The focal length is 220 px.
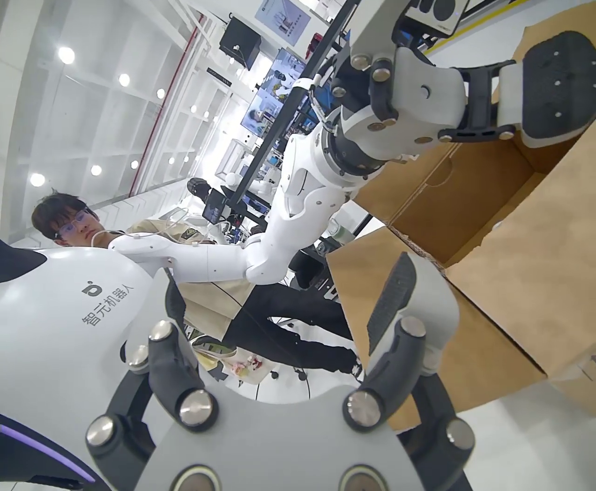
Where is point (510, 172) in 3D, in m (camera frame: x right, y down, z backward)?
(0.369, -0.118, -0.365)

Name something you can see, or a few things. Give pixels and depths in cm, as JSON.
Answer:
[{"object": "open box", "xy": [512, 279], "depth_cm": 19.4}]

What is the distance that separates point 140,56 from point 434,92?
506.3 centimetres

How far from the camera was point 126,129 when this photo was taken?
3865 mm

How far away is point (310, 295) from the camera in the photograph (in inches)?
43.96

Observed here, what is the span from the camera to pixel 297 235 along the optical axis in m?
0.347

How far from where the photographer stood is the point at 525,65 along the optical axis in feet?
0.372

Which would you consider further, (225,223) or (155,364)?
(225,223)

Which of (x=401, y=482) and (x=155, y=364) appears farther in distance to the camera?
(x=155, y=364)

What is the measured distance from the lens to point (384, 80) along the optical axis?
0.109 meters

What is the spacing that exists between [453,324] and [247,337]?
1.008 metres

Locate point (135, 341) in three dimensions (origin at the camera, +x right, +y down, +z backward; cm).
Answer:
(-5.7, 3.6, -7.8)

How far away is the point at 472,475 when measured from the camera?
247 mm

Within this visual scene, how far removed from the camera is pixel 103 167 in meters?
3.774

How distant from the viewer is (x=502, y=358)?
16.8 centimetres

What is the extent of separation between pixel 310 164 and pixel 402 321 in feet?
0.667

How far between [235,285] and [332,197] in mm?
743

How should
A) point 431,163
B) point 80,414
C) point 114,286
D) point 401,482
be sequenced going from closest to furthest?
point 401,482 < point 80,414 < point 114,286 < point 431,163
